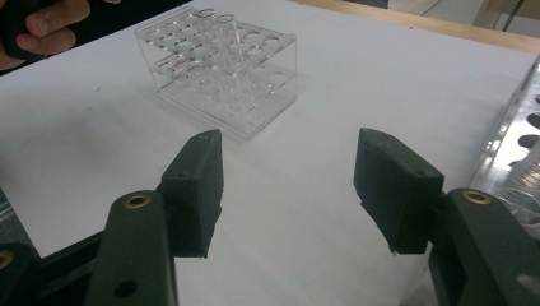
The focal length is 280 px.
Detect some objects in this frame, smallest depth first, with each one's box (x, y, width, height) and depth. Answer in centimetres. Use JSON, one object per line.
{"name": "glass test tube", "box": [497, 143, 43, 98], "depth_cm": 12.7}
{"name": "clear plastic test tube rack", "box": [135, 6, 162, 133], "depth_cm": 22.4}
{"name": "glass test tube", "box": [191, 9, 28, 92], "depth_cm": 25.0}

